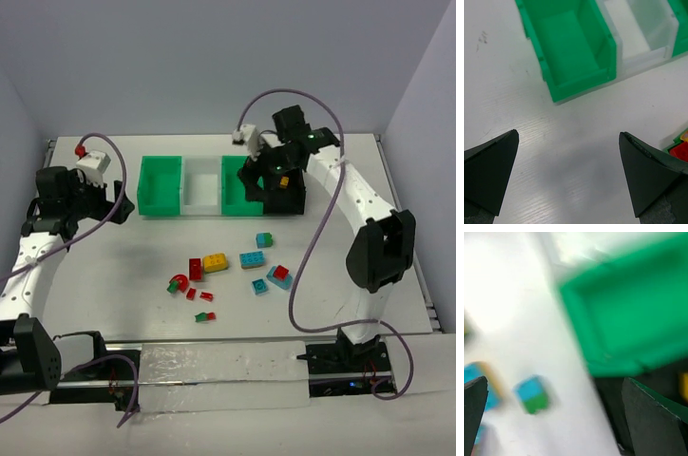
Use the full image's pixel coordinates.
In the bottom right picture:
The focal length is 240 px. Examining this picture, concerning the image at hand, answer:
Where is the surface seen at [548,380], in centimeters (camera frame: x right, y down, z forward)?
(-3.9, 5.1, 32.8)

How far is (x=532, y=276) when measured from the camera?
31.3cm

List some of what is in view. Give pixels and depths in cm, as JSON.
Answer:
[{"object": "black bin", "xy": [659, 375], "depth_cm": 32.4}]

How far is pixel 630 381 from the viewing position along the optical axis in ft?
0.44

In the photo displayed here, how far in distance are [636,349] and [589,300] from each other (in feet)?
0.29

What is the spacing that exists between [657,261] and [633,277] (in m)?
0.04

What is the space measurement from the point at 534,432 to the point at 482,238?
27.6 centimetres

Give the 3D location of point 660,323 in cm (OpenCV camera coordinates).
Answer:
(11.1, -2.7, 31.9)

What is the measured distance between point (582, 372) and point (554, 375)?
0.04 meters

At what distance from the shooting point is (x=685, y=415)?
87 millimetres

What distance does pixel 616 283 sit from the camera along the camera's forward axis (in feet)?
1.03

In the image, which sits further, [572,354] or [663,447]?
[572,354]

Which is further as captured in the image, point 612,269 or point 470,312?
point 470,312

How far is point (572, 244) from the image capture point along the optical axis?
309 millimetres

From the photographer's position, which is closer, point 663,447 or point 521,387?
point 663,447

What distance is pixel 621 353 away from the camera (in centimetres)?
31.3

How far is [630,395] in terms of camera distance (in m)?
0.13

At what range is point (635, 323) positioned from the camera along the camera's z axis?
320 mm
